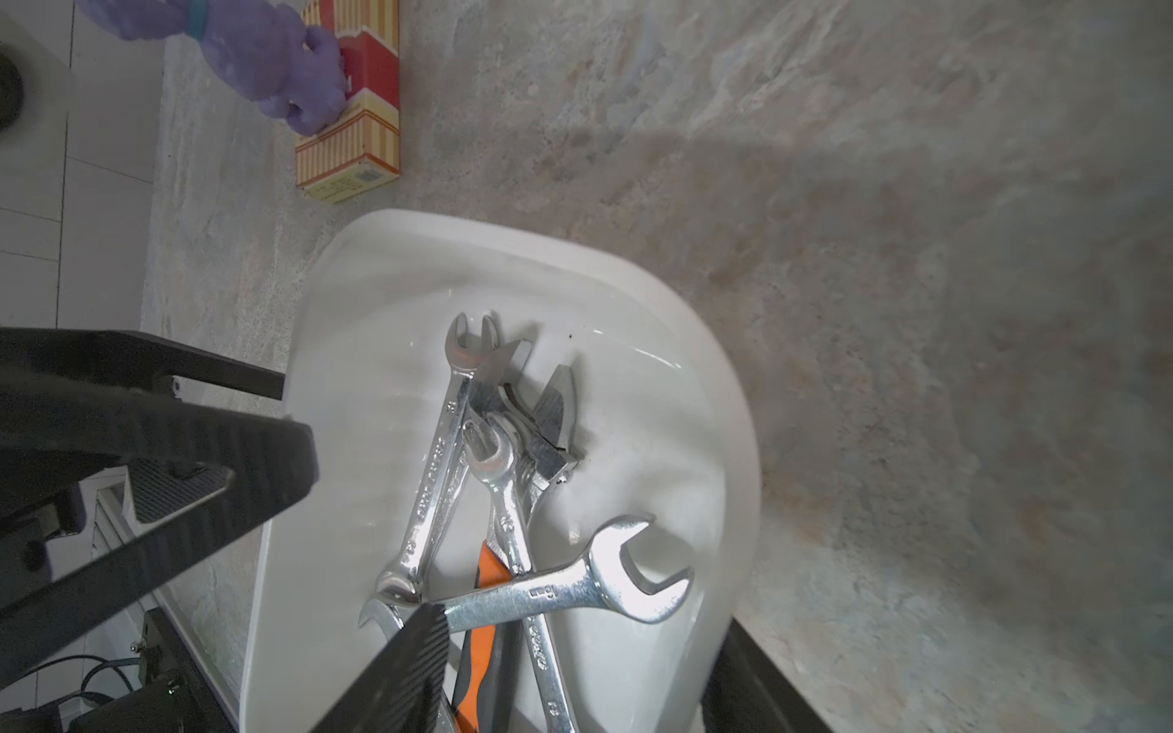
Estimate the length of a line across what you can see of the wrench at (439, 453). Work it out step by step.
True span ≈ 13.0 cm
Edges: (379, 591), (496, 325)
Span in the image = √((496 − 379)² + (591 − 325)²) = 291 px
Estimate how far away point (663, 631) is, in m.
0.14
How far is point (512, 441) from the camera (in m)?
0.16
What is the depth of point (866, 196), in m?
0.12
